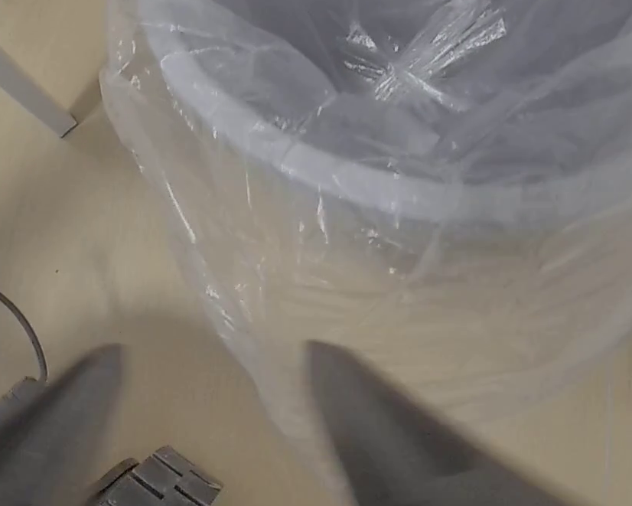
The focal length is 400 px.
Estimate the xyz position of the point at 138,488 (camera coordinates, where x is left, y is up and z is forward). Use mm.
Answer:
(93, -143, 210)

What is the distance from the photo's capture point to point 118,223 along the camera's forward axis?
345 mm

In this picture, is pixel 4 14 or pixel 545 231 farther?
pixel 4 14

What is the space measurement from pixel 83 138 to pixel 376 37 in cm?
31.7

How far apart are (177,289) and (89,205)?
0.13 metres

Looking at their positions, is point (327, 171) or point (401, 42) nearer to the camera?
point (327, 171)

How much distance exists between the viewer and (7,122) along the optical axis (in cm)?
36.9

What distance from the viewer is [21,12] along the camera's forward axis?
0.41 metres

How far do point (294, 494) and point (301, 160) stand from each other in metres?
0.30

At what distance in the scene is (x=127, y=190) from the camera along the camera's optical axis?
351 millimetres

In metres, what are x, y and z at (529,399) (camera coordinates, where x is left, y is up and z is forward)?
(-0.173, -0.122, 0.319)

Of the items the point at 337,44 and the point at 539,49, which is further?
the point at 337,44

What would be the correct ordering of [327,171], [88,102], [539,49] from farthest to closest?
[88,102]
[539,49]
[327,171]

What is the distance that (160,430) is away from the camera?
314mm

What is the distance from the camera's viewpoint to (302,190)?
10.1 centimetres

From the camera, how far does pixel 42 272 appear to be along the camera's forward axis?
13.25 inches

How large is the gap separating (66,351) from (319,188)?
1.114 feet

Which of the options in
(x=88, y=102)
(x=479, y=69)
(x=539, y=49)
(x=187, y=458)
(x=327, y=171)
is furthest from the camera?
(x=88, y=102)

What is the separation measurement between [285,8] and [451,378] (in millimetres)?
294

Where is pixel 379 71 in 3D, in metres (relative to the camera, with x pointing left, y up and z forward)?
(-0.047, 0.118, 0.254)

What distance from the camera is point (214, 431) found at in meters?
0.31

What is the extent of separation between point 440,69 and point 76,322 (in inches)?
14.30

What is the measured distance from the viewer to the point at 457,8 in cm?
20.8
